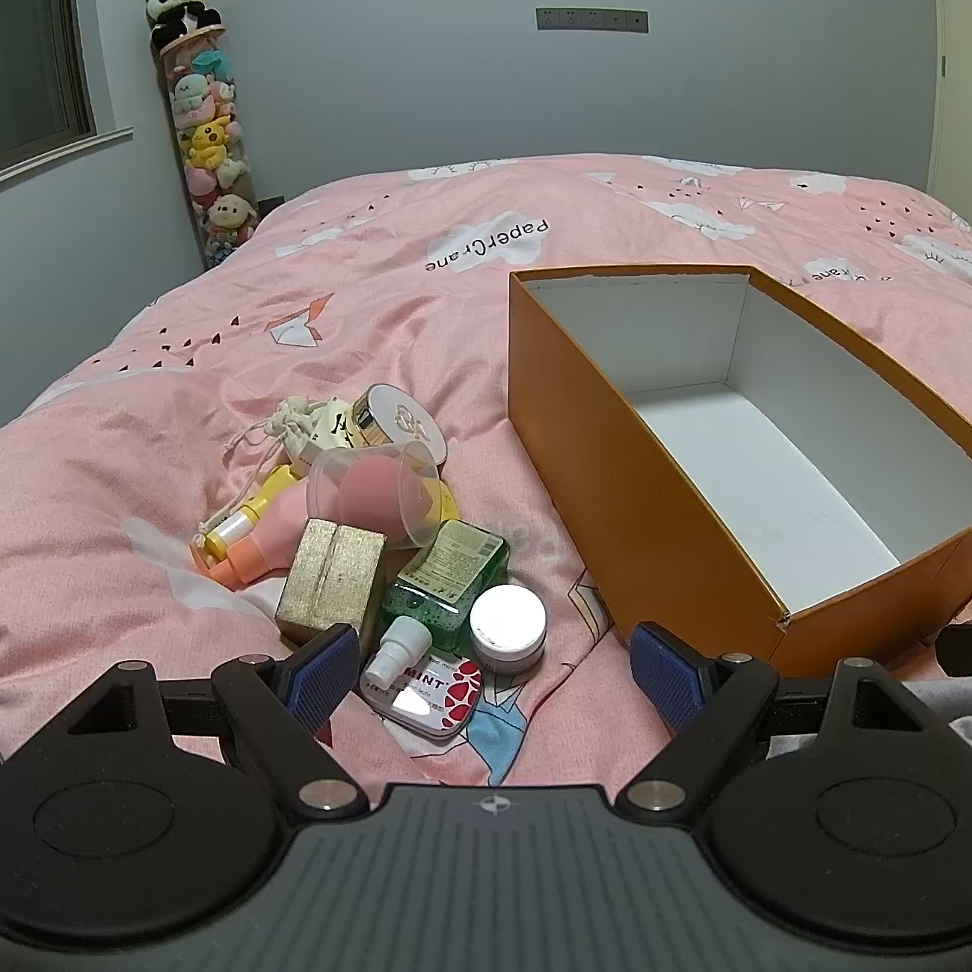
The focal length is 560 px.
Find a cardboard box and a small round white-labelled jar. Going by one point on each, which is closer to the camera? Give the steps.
Cardboard box: at (754, 484), depth: about 36.7 cm
Small round white-labelled jar: at (505, 615), depth: about 27.8 cm
Depths: 27.8 < 36.7
Closer: small round white-labelled jar
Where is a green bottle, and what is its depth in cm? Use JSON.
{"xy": [439, 588], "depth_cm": 28.7}
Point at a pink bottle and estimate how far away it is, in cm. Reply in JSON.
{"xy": [273, 541], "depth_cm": 31.6}
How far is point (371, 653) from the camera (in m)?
0.27
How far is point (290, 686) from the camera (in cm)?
10.0
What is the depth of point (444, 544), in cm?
31.5
